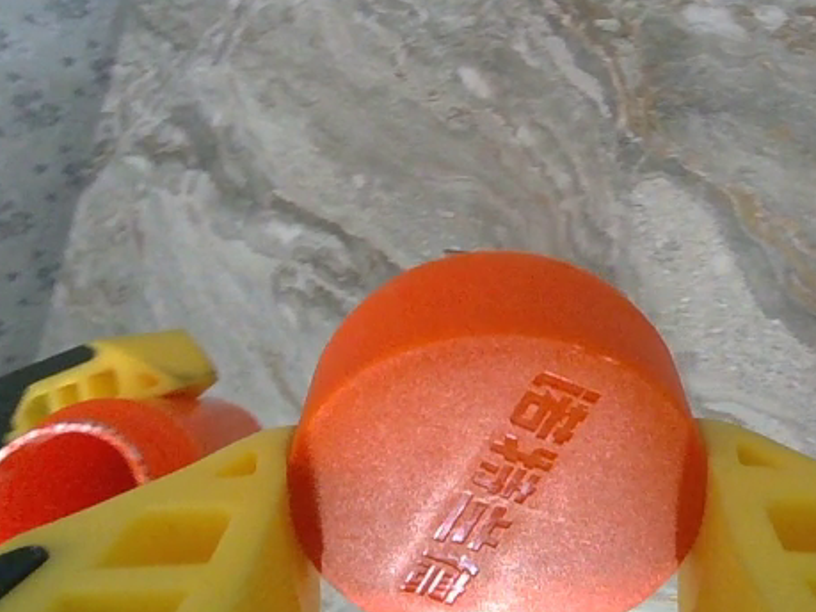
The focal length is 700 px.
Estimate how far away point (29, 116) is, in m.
0.703
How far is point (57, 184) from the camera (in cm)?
73.9
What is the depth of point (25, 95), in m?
0.695
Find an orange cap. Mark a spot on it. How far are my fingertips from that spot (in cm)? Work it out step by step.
Where the fingertips would meet: at (495, 468), depth ~ 9.3 cm
Orange cap: at (498, 463), depth ~ 7.8 cm
Ahead = object depth - fingertip depth = 7.8 - 9.3 = -1.5 cm
Right of the fingertips ~ 0.0 cm
Down from the fingertips ~ -0.6 cm
Distance = sqrt(ahead**2 + right**2 + down**2) = sqrt((-1.5)**2 + 0.0**2 + (-0.6)**2) = 1.6 cm
